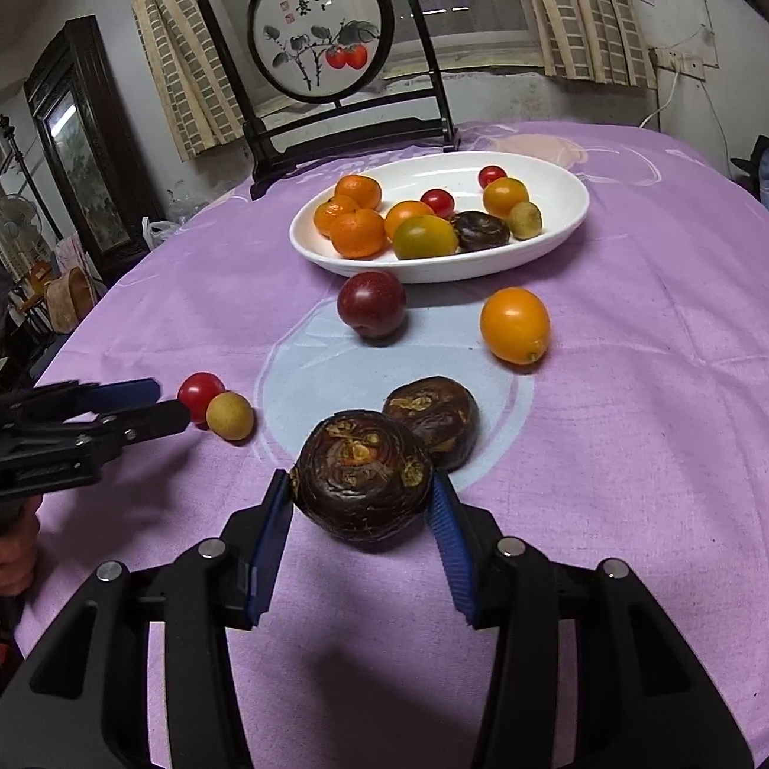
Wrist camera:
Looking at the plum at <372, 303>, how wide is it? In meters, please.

around 0.038 meters

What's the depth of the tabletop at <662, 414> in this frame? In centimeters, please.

around 12.0 centimeters

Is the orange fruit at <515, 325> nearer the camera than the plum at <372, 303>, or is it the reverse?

the orange fruit

